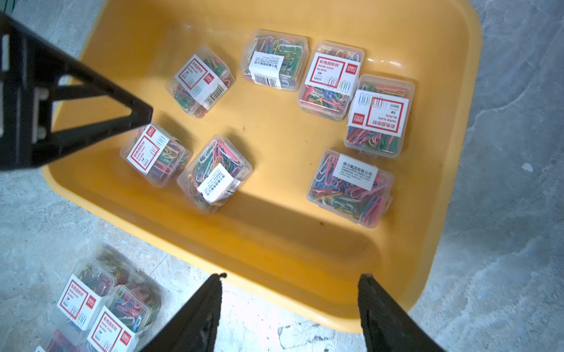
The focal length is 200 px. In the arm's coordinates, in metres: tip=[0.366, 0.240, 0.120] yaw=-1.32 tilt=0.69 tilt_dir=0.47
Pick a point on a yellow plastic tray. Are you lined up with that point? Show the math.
Yellow plastic tray: pixel (296, 254)
Spot straight below the gripper: (306, 251)
Gap right in the image ≈ -0.010 m
Gap up in the image ≈ -0.004 m
Image right, in the arm's axes = (cos(yaw), sin(yaw)) = (cos(-1.32), sin(-1.32)) = (0.248, -0.969)
Image up, in the arm's axes = (-sin(yaw), cos(yaw)) = (0.969, 0.248)
Move = gap right × image right + gap up × image up = -0.010 × (0.248, -0.969) + (-0.004) × (0.969, 0.248) = (-0.006, 0.009) m
New position = tip + move = (0.366, 0.240) + (-0.006, 0.009) = (0.360, 0.249) m
Length of the move = √((-0.006)² + 0.009²) = 0.011 m
Lined up (within 0.02 m)? 0.011 < 0.02, so yes
